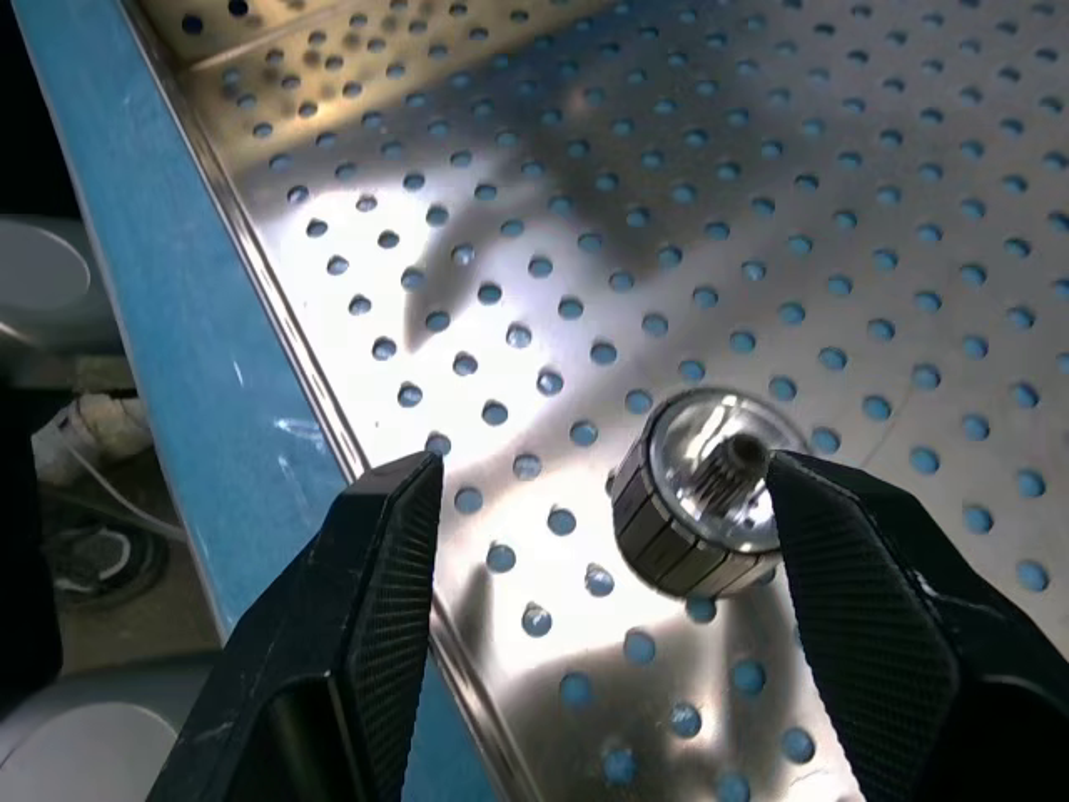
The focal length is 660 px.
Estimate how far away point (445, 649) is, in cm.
12.6
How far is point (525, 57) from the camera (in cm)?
19.8
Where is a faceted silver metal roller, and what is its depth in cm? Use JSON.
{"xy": [692, 505], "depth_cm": 11.4}
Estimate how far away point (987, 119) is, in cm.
18.2
